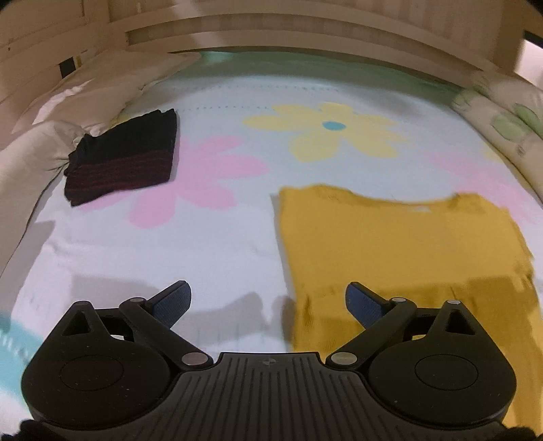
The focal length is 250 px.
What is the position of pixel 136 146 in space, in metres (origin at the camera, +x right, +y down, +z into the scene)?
(-0.227, -0.133, 0.363)

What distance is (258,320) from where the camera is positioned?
8.20 inches

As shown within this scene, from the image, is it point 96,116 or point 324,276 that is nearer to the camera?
point 324,276

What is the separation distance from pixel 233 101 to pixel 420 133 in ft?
1.37

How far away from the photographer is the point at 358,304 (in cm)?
11.9

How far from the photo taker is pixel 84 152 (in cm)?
34.4

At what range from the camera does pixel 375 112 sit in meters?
0.50

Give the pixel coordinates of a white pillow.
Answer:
[44,149]

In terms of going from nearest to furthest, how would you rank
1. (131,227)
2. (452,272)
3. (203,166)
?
(452,272), (131,227), (203,166)

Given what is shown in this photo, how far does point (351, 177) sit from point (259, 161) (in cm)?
13.5

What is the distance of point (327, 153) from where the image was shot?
0.38 metres

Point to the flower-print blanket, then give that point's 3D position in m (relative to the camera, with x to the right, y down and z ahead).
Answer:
(237, 237), at (-0.038, 0.012, 0.269)

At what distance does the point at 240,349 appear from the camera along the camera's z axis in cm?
18.9

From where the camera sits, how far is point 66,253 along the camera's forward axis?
0.774 ft

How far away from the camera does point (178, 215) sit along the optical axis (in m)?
0.29

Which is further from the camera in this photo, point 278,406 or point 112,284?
point 112,284

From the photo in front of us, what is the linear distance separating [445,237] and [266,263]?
22.2 cm

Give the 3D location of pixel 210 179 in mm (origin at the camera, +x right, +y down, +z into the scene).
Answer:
(-84, -64, 331)

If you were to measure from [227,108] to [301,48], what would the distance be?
54.3 cm
